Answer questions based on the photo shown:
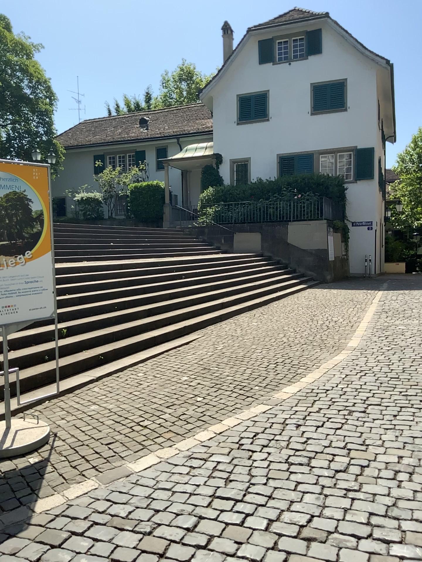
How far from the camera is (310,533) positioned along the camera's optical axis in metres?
2.53

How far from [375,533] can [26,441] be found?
262 cm

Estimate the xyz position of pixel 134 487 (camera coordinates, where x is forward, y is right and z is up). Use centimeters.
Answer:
(311, -52, -138)

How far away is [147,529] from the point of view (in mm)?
2613

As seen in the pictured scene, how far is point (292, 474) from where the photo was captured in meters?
3.18

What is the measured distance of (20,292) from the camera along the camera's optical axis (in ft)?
12.7

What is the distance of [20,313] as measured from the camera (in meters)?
3.89

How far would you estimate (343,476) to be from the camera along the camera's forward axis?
10.2ft

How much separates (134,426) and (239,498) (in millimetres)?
1466

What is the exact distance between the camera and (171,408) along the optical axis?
14.5ft

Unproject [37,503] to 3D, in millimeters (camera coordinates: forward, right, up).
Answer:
(2963, -1103, -1414)

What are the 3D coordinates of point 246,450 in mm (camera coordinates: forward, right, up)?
(3604, 264, -1314)

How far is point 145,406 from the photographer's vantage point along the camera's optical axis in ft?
14.6

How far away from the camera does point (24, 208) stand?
152 inches
